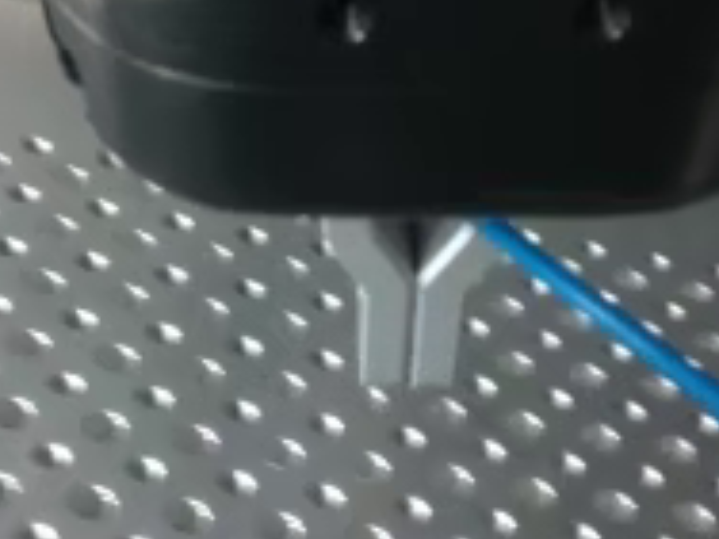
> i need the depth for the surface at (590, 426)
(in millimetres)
291 mm
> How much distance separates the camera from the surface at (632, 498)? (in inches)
10.9 in
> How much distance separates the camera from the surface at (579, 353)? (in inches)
12.1 in
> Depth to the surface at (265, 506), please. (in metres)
0.250 m
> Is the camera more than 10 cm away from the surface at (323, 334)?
yes
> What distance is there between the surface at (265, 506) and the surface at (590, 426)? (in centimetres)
8.9 cm
